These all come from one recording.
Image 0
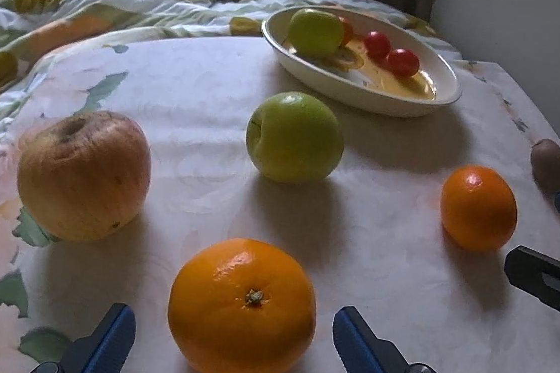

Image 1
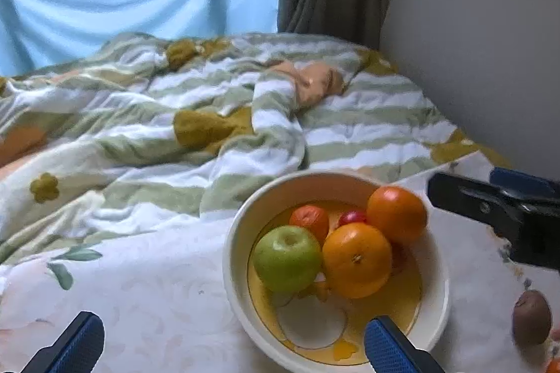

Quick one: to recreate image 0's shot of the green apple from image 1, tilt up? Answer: no
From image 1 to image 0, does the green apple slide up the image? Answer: yes
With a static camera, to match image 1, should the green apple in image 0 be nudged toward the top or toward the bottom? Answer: toward the bottom
